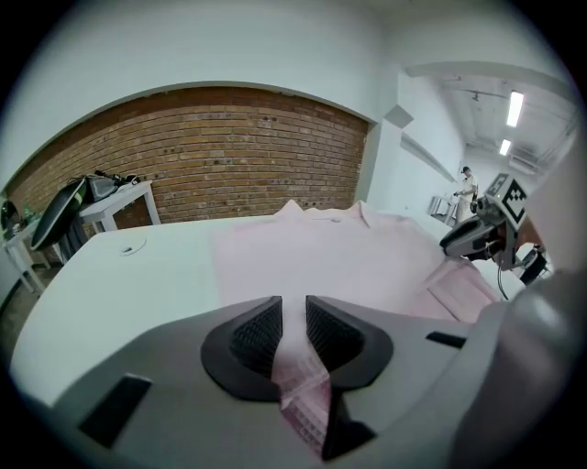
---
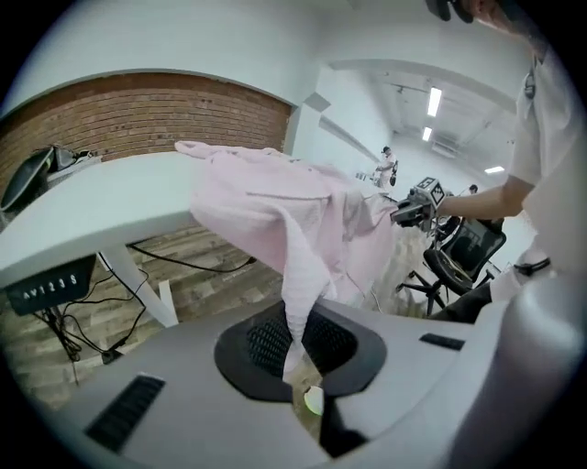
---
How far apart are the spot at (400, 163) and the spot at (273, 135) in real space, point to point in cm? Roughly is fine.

567 cm

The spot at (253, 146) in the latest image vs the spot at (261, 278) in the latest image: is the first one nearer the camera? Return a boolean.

False

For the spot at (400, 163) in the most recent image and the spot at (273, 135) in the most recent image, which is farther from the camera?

The spot at (400, 163) in the most recent image

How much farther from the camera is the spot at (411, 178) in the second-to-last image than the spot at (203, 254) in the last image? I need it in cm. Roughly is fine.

90 cm

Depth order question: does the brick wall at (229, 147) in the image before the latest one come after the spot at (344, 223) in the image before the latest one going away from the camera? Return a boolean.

True

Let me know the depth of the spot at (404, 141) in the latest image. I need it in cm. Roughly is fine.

412 cm

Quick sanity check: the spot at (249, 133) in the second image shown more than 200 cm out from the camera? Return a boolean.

False

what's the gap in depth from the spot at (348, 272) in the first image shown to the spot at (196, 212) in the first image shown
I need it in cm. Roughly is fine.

89 cm

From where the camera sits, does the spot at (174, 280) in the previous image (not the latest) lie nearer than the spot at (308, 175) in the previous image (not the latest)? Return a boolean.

True

